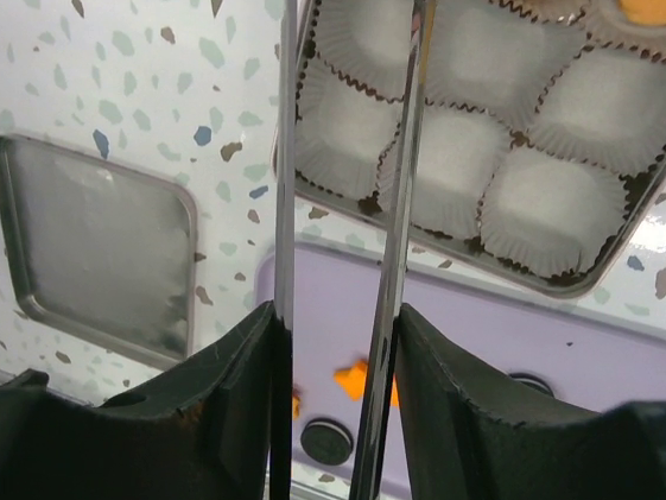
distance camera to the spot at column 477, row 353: 33 cm.
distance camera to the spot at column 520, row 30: 23 cm.
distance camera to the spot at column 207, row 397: 7 cm.
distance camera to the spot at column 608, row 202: 24 cm.
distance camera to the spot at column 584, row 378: 31 cm.
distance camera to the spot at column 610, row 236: 24 cm.
